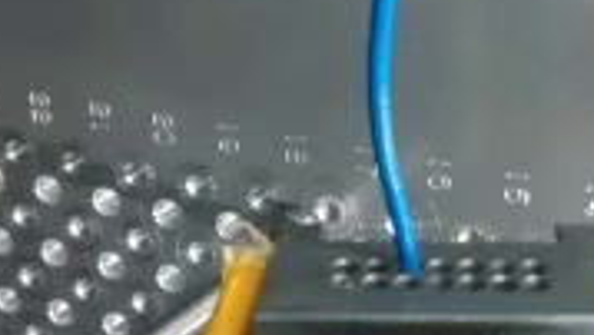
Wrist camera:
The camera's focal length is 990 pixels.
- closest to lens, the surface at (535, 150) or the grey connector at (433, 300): the grey connector at (433, 300)
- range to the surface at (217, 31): 10 inches
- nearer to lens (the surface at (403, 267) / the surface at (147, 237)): the surface at (403, 267)
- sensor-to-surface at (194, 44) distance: 11 inches
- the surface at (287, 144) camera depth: 10 inches
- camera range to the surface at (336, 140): 10 inches
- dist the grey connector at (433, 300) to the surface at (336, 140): 6 inches
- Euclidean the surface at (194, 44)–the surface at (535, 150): 4 inches
